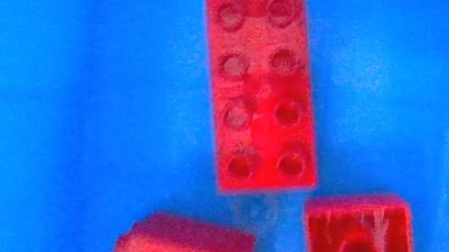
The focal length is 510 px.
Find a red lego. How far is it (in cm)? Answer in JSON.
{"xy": [257, 29], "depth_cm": 15.9}
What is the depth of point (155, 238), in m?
0.158
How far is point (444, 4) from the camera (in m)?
0.170
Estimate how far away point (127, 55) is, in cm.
18.6
